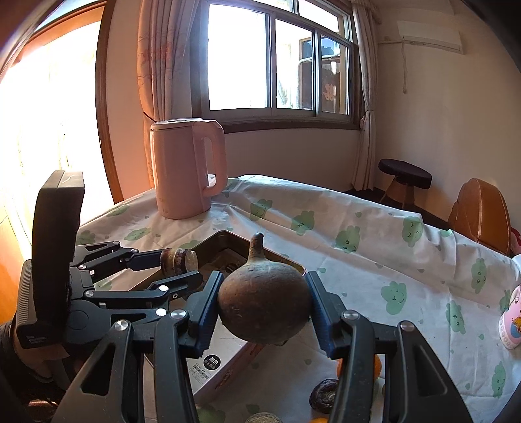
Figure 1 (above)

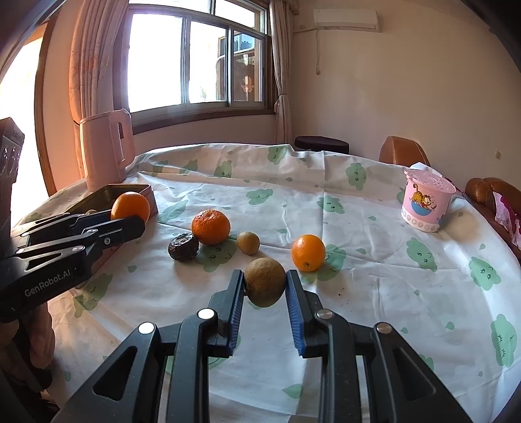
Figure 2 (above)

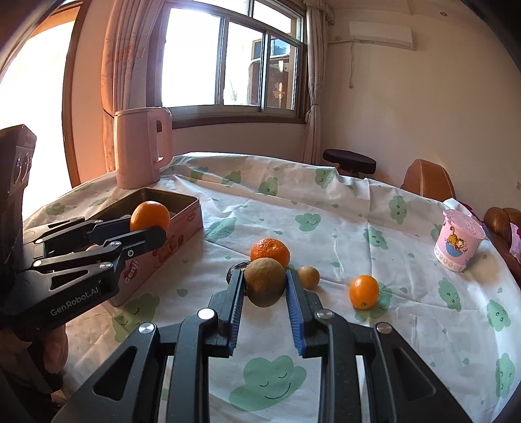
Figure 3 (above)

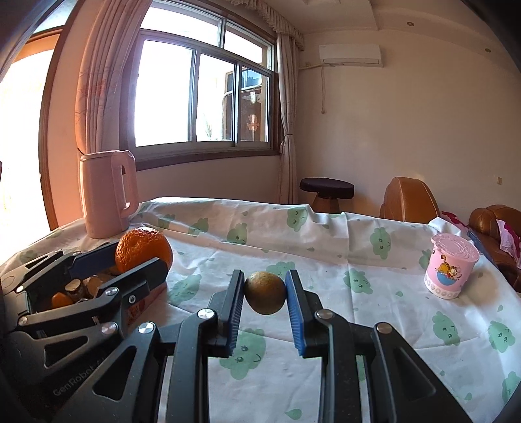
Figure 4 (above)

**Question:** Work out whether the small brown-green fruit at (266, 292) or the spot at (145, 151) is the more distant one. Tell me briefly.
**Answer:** That's the spot at (145, 151).

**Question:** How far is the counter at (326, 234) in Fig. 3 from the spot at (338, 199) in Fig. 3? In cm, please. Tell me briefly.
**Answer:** ~10.7 cm

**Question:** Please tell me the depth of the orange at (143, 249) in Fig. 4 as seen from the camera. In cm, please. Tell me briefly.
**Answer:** I'd say 11.9 cm.

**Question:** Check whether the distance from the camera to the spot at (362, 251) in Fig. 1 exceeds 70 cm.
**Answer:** no

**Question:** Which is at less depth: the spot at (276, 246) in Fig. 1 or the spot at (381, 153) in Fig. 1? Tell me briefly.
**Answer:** The spot at (276, 246) in Fig. 1 is closer.

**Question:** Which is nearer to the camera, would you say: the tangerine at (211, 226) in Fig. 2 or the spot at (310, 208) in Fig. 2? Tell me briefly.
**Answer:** That would be the tangerine at (211, 226) in Fig. 2.

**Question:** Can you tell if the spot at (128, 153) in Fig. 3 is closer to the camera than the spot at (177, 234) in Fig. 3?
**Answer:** no

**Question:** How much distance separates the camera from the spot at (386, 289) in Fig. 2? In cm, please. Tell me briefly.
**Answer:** Around 17.1 cm.

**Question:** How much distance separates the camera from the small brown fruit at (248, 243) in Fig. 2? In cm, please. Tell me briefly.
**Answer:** It's roughly 21.6 cm from the lens.

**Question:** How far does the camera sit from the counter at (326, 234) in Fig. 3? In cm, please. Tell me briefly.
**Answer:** I'd say 31.3 cm.

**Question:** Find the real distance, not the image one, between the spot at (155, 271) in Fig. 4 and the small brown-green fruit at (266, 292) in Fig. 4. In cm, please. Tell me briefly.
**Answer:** Close to 7.1 cm.

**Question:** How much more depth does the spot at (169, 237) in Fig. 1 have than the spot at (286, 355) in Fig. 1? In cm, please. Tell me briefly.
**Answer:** My estimate is 18.5 cm.

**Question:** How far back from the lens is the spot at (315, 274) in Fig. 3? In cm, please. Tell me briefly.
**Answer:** 21.3 cm or so.

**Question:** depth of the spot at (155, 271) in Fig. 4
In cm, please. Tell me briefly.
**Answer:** Roughly 11.2 cm.

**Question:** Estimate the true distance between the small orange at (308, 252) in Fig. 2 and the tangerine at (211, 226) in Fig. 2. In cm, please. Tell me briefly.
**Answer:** About 11.0 cm.

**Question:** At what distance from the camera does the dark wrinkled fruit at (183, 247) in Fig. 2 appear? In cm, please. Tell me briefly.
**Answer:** 20.0 cm.

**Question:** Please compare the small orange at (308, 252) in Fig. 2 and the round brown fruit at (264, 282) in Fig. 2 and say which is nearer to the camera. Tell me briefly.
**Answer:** The round brown fruit is closer.

